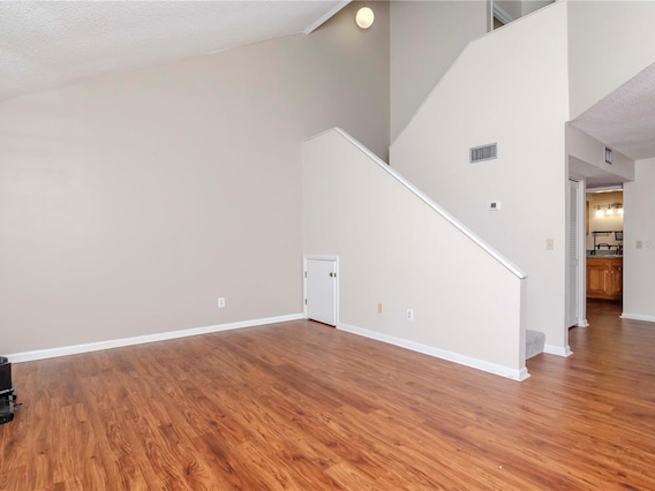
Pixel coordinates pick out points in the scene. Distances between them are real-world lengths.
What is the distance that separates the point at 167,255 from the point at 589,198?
9.17 metres

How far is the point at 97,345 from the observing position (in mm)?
3904

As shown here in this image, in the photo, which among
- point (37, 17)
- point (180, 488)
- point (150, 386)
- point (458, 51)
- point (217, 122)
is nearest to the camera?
point (180, 488)

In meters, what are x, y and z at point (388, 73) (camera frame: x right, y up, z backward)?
(1.17, 3.34, -6.96)

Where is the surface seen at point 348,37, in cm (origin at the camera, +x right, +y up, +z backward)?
(37, 364, -627)

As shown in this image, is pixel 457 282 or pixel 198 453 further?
pixel 457 282

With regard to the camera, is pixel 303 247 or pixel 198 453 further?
pixel 303 247

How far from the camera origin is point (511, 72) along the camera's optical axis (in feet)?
13.9

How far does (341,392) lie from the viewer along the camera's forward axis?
285 cm

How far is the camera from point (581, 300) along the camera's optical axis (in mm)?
5307

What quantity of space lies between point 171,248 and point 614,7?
507 cm

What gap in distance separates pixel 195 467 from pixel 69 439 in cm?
91

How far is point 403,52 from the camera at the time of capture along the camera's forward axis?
6.78 meters

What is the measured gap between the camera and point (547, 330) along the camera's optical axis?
4041 millimetres

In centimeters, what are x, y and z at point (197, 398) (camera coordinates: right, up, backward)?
(-100, -118, -274)

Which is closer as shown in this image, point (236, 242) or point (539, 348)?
point (539, 348)

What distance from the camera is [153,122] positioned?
4266 mm

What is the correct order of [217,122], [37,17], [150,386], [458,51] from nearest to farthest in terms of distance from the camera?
[37,17] → [150,386] → [217,122] → [458,51]

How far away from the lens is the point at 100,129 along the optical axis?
12.9 ft

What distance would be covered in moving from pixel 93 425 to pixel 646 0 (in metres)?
5.12

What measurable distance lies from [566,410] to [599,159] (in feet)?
11.4

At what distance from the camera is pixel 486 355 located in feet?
11.1

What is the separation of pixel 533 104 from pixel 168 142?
429cm
